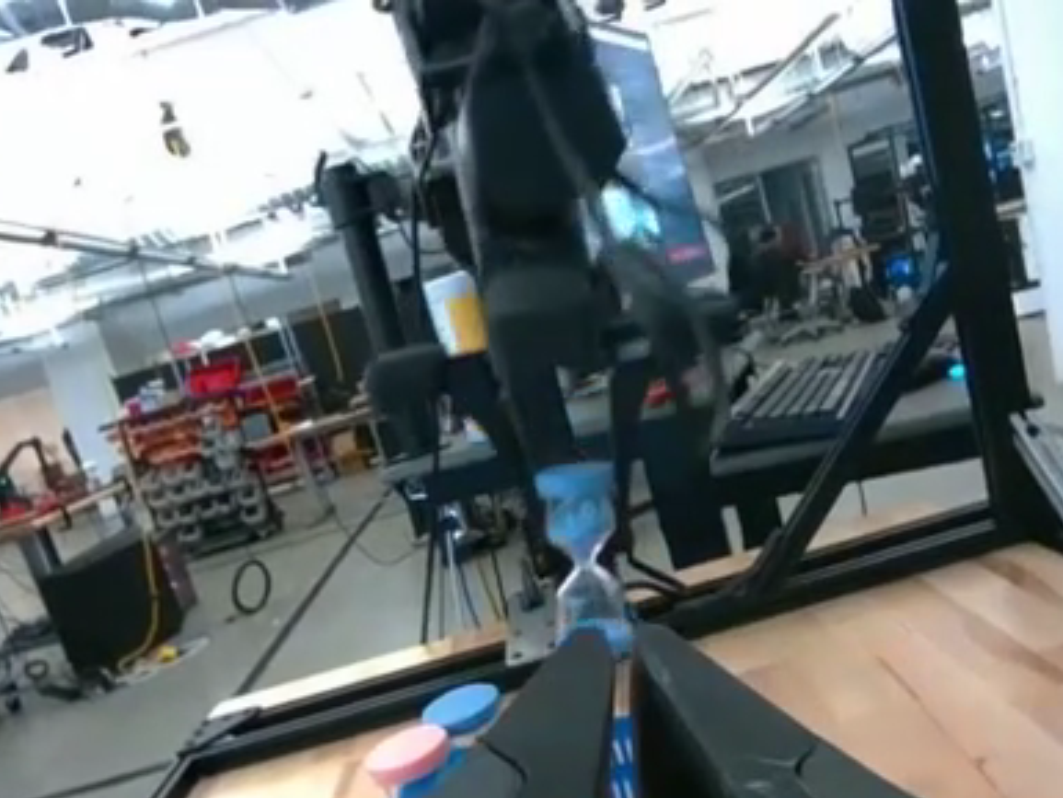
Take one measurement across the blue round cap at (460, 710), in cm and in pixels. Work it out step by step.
Actual span ~ 4.0 cm
Edge pixels: (426, 722), (497, 699)
Span in the image = sqrt((497 - 426)**2 + (722 - 699)**2) = 75 px
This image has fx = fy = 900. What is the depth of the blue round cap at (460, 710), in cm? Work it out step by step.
Depth = focal length * actual span / span in the image = 900 * 4.0 / 75 = 48.0 cm
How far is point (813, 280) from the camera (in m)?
4.986
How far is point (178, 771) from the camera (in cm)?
73.4
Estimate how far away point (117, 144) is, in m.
4.741
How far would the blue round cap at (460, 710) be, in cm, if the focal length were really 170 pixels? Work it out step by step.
Depth = focal length * actual span / span in the image = 170 * 4.0 / 75 = 9.1 cm
